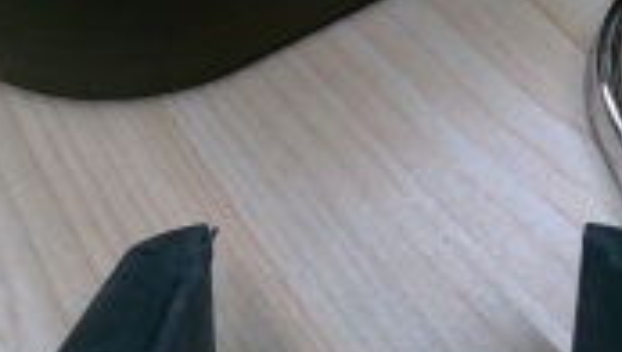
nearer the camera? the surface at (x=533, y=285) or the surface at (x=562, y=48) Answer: the surface at (x=533, y=285)
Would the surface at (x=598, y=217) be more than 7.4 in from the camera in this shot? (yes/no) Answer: no
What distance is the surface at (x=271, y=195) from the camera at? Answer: 4.9 in
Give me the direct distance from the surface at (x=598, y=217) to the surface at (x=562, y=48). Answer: 1.4 in
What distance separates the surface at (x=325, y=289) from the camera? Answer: 4.5 in
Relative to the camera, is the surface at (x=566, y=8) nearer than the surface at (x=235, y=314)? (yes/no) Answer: no
